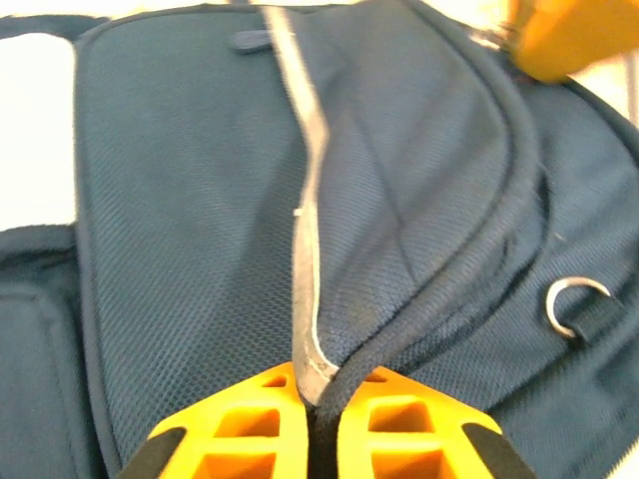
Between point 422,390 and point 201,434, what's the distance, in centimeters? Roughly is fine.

4 cm

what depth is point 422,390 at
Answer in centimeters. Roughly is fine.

7 cm

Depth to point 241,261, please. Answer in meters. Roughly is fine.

0.13 m

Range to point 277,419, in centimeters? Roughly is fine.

7 cm

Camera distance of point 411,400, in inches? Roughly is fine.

3 in

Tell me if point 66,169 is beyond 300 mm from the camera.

No

